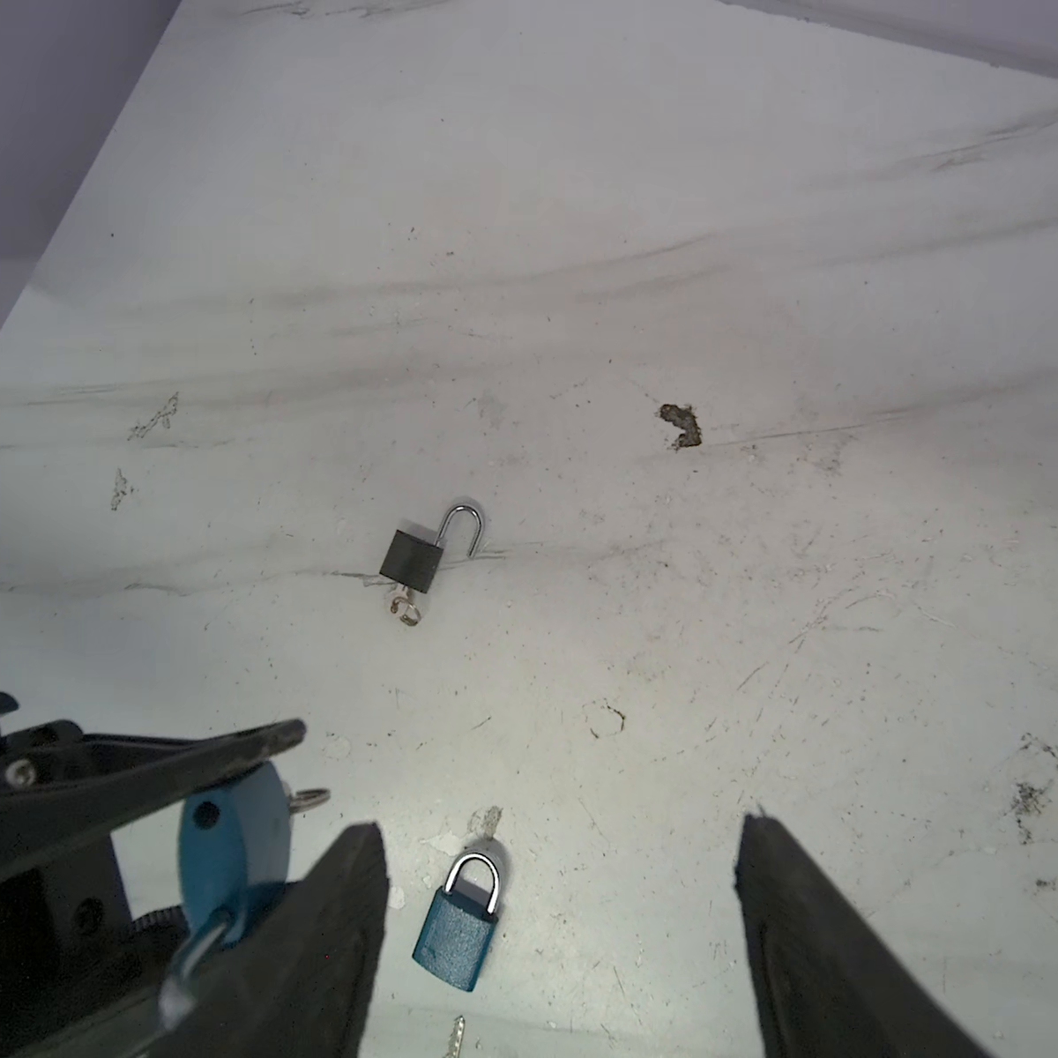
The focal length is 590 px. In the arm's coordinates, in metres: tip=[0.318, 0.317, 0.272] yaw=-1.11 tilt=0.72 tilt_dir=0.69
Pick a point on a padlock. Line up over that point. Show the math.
Padlock: at (450, 949)
Spot straight below the gripper: (636, 713)
Error right in the picture ≈ -0.102 m
Error up in the picture ≈ -0.113 m
Picture right, in the arm's axes = (cos(yaw), sin(yaw)) = (cos(-1.11), sin(-1.11)) = (0.445, -0.896)
Picture up, in the arm's axes = (-sin(yaw), cos(yaw)) = (0.896, 0.445)
Move = error right · picture right + error up · picture up = -0.102 · (0.445, -0.896) + (-0.113) · (0.896, 0.445) = (-0.147, 0.041) m
New position = tip + move = (0.318, 0.317) + (-0.147, 0.041) = (0.171, 0.358) m
Length of the move = √((-0.147)² + 0.041²) = 0.153 m
Already lined up (within 0.02 m)? 0.153 ≥ 0.02, so no
